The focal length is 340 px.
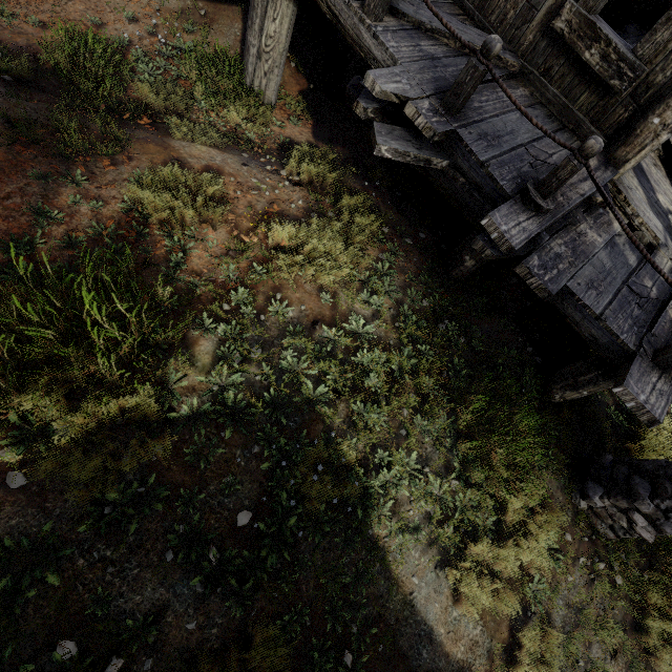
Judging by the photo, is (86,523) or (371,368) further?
(371,368)

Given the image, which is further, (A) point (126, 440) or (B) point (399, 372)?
(B) point (399, 372)

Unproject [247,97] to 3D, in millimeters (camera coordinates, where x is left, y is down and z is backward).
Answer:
(1550, -4174, -5871)

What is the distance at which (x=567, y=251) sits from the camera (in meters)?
4.14

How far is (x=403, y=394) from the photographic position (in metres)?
3.79

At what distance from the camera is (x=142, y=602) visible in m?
2.40

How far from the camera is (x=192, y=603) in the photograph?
253 centimetres

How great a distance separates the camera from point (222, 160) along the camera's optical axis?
15.1 feet

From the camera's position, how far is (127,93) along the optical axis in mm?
5266

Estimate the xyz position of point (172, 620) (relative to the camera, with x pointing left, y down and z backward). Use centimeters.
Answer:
(119, 207, -245)

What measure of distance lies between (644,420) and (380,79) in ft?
15.0

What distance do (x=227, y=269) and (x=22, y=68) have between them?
13.9 feet

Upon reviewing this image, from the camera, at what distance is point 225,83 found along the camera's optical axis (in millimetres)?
5750

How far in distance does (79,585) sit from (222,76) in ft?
23.7

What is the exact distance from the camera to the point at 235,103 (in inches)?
228

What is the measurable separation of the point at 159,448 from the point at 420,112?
4.31 meters

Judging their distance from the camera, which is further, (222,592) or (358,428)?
(358,428)

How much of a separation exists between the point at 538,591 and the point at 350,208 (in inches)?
199

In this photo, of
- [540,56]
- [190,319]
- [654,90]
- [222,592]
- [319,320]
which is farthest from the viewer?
[540,56]

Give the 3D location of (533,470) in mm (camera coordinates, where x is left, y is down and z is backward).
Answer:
(-2279, 1554, -3869)

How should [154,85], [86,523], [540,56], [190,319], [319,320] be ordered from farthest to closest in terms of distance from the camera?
[154,85], [540,56], [319,320], [190,319], [86,523]

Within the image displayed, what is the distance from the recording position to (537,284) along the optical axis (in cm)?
371

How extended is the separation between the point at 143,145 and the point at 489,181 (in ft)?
14.1
